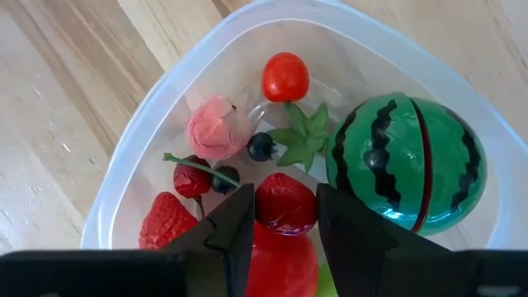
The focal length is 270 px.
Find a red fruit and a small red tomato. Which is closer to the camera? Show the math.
Red fruit: at (284, 202), depth ≈ 10.0 cm
Small red tomato: at (285, 76), depth ≈ 13.3 cm
Depths: 10.0 < 13.3
Answer: red fruit
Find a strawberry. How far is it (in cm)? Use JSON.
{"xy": [163, 222], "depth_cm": 12.3}
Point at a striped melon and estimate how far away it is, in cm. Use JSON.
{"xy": [405, 161], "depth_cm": 9.5}
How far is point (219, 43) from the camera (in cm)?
15.5
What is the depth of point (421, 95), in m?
0.160
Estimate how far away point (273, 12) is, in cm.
15.4
